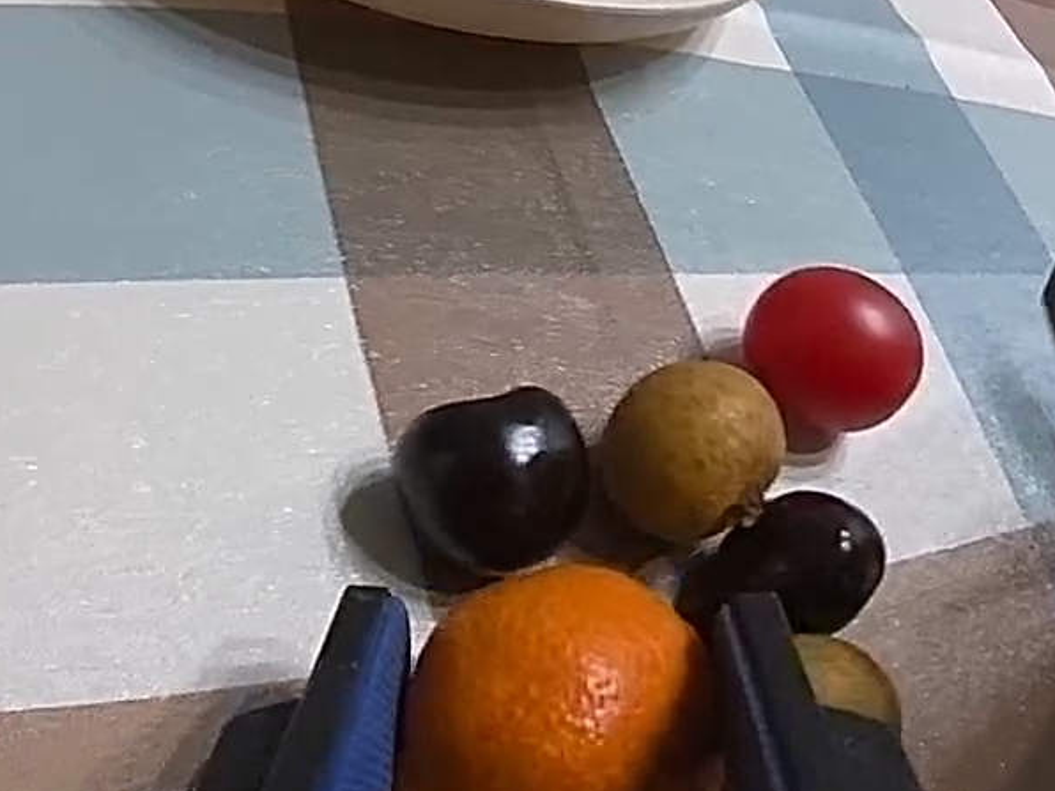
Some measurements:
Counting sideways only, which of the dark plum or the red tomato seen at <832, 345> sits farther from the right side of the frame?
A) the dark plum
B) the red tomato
A
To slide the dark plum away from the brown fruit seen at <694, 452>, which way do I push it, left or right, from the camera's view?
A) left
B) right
A
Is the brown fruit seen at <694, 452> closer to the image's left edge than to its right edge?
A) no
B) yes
A
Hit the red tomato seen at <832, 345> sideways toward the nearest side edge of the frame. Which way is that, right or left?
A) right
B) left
A
